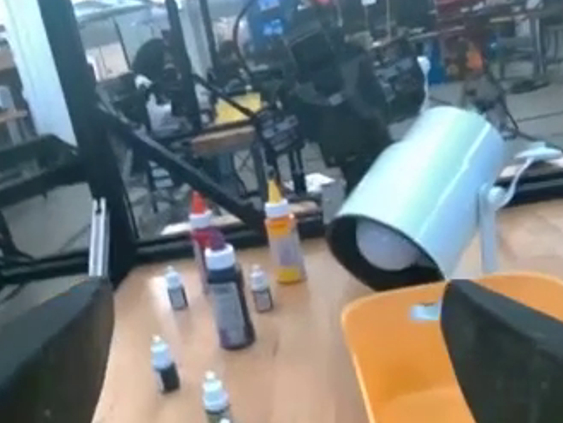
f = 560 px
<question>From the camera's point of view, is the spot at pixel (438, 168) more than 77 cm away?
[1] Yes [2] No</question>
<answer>2</answer>
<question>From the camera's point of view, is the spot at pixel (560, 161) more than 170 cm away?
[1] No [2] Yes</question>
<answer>1</answer>
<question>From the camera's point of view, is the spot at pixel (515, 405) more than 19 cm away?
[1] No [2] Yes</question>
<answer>1</answer>
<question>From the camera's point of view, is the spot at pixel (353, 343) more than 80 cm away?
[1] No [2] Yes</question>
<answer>1</answer>
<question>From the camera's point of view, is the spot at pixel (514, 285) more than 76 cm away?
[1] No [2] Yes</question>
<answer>1</answer>
